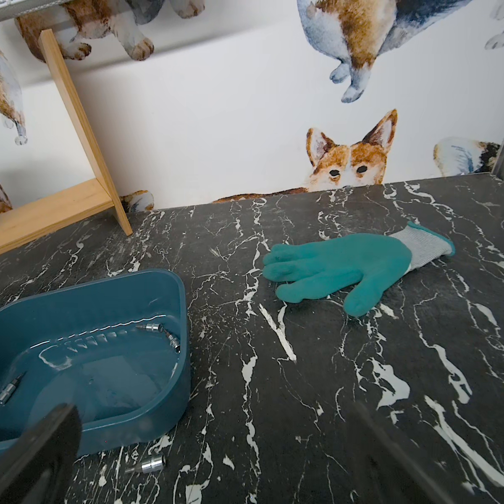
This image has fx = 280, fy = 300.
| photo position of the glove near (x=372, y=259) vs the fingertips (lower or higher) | higher |
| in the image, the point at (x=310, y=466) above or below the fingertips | below |
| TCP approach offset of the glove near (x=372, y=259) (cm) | 24 |
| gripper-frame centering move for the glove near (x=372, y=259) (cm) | right by 19, then down by 7 |
